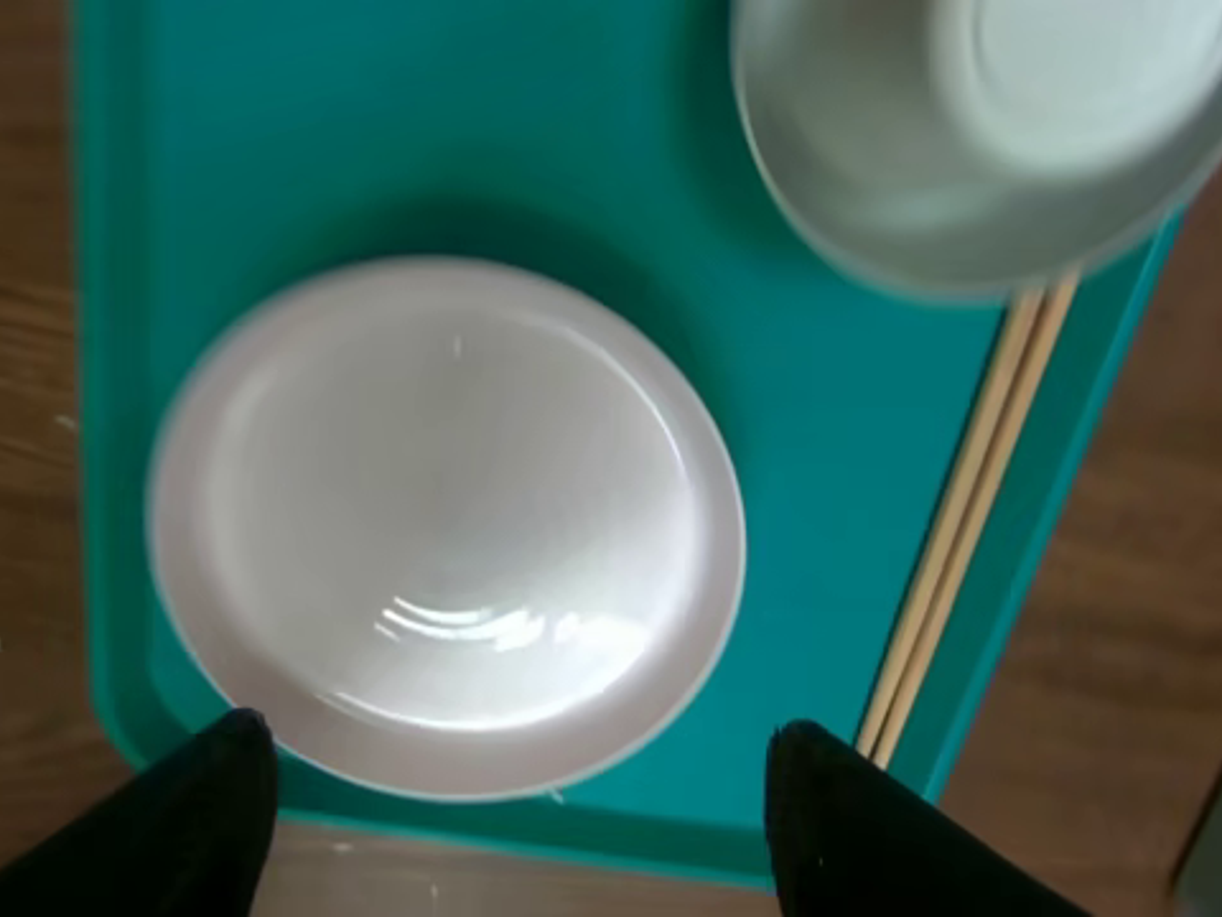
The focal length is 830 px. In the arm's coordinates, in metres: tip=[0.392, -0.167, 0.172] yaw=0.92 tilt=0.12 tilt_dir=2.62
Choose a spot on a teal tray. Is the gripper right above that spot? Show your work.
Teal tray: pixel (322, 136)
Going straight down, the gripper lands at: (531, 387)
Gap right in the picture ≈ -0.062 m
Gap up in the picture ≈ 0.073 m
Picture right, in the arm's axes = (cos(yaw), sin(yaw)) = (cos(0.92), sin(0.92)) = (0.606, 0.796)
Picture up, in the arm's axes = (-sin(yaw), cos(yaw)) = (-0.796, 0.606)
Move = gap right × picture right + gap up × picture up = -0.062 × (0.606, 0.796) + 0.073 × (-0.796, 0.606) = (-0.096, -0.005) m
New position = tip + move = (0.392, -0.167) + (-0.096, -0.005) = (0.296, -0.172) m
Distance to move = √((-0.096)² + (-0.005)²) = 0.096 m
Lined up (within 0.02 m)? 0.096 ≥ 0.02, so no
